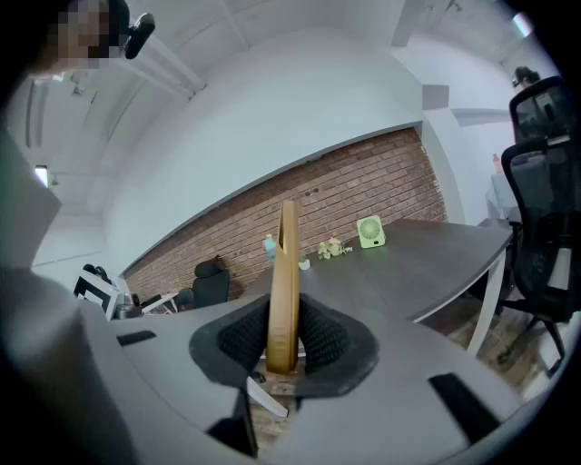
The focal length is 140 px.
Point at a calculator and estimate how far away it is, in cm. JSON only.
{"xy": [283, 291], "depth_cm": 8.9}
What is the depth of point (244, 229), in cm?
116.1
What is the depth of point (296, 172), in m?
1.03
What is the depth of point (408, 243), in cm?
51.7
